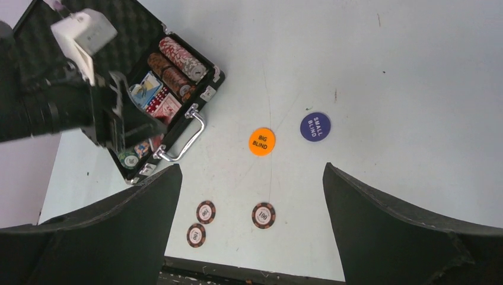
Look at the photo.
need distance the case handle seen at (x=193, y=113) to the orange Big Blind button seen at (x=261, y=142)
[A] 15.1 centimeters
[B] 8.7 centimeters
[A] 15.1 centimeters
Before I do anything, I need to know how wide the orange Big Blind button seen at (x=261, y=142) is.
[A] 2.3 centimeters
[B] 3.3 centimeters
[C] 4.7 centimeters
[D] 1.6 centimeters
[C] 4.7 centimeters
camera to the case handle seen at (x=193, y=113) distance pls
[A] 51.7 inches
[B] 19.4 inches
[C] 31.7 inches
[B] 19.4 inches
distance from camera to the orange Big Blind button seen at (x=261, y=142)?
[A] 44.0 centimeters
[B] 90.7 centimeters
[A] 44.0 centimeters
